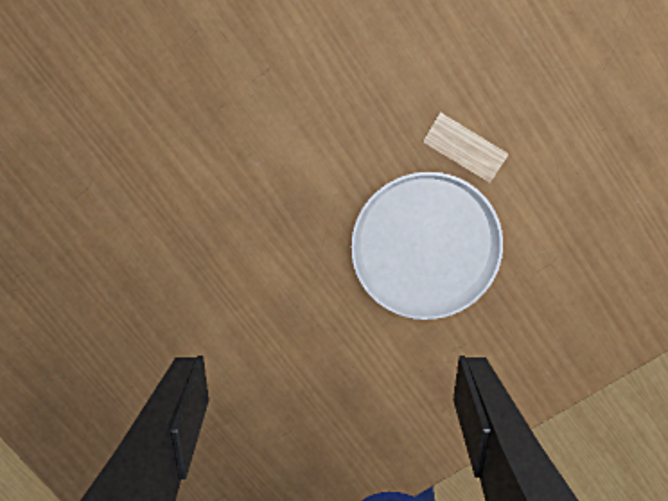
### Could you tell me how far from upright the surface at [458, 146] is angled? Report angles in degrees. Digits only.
90

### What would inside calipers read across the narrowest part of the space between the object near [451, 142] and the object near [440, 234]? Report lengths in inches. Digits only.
0.4

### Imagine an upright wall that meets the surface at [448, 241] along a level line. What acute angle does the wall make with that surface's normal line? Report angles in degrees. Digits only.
0

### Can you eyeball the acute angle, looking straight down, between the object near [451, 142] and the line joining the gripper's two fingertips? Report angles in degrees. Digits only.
29

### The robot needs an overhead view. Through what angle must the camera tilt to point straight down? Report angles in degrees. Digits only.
14

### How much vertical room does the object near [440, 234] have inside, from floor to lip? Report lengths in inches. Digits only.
0.7

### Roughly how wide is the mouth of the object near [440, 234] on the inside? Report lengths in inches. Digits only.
4.6

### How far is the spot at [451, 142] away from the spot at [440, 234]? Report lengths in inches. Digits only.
2.9

